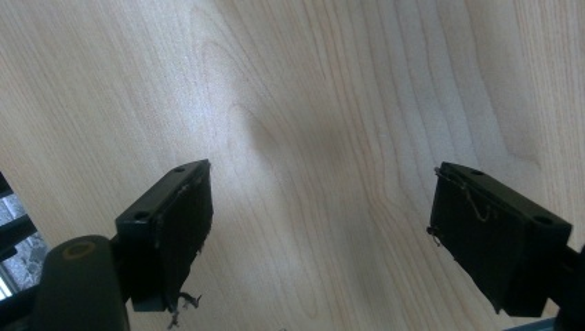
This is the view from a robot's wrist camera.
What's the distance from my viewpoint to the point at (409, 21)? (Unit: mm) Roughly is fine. 131
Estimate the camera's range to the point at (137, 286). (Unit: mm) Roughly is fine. 67
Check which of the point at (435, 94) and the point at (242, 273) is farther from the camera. point at (242, 273)
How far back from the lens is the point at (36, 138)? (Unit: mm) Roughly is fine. 146
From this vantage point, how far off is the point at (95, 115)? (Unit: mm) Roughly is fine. 143
